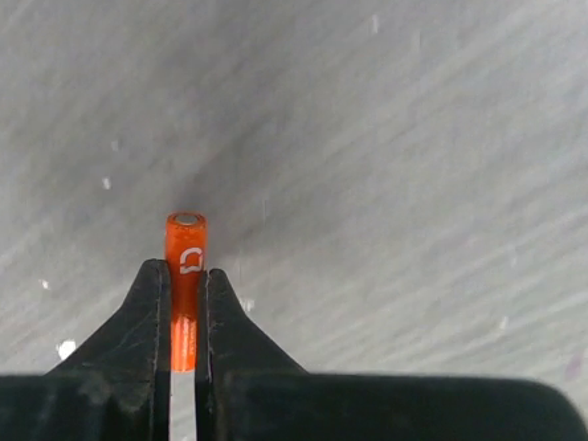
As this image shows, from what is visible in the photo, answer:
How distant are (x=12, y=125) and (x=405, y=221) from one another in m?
0.11

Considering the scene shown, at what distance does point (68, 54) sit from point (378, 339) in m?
0.11

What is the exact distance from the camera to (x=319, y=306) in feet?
0.53

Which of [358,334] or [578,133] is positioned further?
[358,334]

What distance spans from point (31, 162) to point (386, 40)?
9.7cm

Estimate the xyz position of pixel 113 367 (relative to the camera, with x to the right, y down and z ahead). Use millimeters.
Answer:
(-26, 21, 80)

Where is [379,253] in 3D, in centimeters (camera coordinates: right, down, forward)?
(2.1, 0.9, 15.3)

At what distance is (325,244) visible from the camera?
15.3 centimetres

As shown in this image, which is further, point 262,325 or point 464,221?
point 262,325

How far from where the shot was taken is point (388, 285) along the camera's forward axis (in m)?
0.16

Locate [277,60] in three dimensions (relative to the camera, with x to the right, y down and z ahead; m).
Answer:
(-0.004, -0.036, 0.131)

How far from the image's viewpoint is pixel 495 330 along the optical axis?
0.525ft

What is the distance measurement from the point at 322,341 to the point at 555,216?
0.07 meters

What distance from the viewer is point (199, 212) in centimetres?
15.2

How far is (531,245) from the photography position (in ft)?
0.48

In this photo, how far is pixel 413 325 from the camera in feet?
0.53

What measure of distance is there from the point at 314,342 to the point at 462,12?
9.4 centimetres

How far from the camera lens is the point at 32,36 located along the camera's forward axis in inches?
5.22

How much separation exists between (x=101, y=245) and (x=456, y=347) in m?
0.10

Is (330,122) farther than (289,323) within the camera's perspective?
No

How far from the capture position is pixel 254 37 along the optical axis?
12.9 cm
